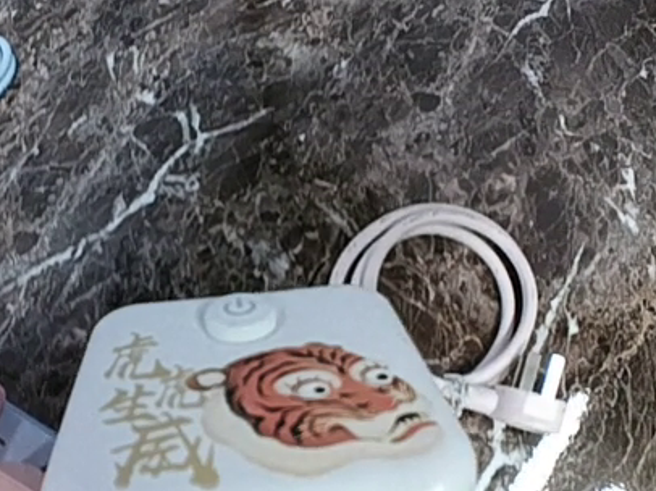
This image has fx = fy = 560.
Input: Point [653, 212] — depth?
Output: 29.9 centimetres from the camera.
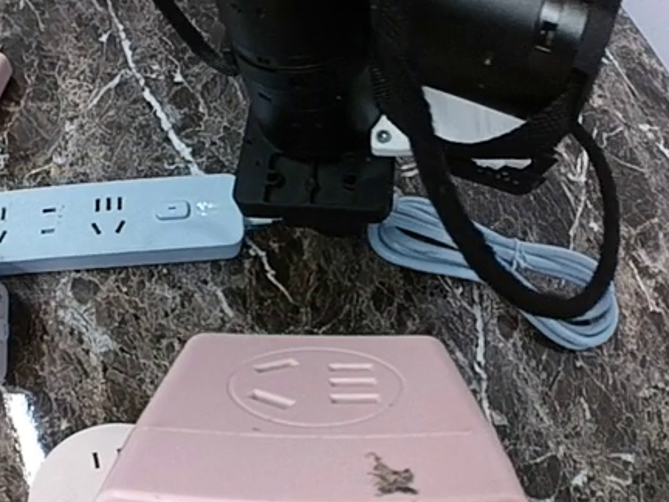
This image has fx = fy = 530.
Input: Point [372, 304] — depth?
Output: 31.3 centimetres from the camera.
